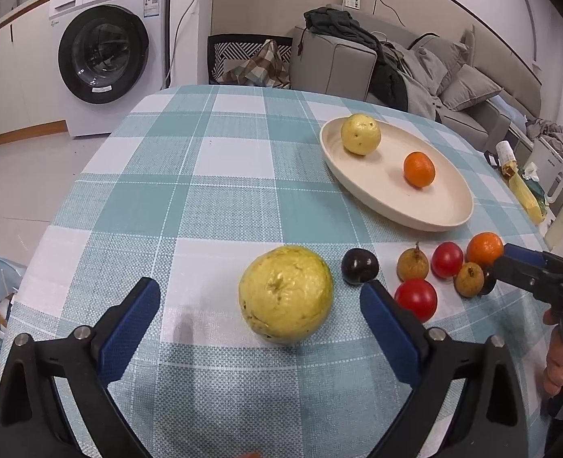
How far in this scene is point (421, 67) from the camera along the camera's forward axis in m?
0.952

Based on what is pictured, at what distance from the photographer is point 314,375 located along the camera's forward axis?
0.122m

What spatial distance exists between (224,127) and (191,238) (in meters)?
0.172

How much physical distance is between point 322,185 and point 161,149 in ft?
0.558

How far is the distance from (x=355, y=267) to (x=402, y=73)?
44.80 inches

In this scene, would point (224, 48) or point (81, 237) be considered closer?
point (81, 237)

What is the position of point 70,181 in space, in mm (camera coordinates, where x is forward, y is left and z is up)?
(767, 898, 186)

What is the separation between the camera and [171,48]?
77.1 cm

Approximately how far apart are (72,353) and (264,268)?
0.087 metres

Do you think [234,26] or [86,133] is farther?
[234,26]

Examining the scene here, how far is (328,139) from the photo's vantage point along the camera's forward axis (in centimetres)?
26.4

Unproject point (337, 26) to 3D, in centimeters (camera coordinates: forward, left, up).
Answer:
(72.8, -24.5, 78.8)

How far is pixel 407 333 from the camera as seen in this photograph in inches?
2.86

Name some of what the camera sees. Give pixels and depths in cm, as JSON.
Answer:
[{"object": "orange", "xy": [419, 169], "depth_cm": 23.3}, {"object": "washing machine", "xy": [112, 48], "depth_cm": 77.5}, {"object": "big yellow guava", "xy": [285, 294], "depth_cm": 10.5}, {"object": "cream plate", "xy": [445, 214], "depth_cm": 23.1}, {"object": "grey sofa", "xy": [338, 63], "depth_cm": 74.7}]

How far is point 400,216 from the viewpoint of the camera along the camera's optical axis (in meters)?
0.185

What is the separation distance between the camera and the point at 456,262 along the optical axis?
0.162 m

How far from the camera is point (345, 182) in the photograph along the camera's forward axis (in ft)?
0.681

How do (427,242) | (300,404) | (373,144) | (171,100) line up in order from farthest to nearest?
1. (171,100)
2. (373,144)
3. (427,242)
4. (300,404)
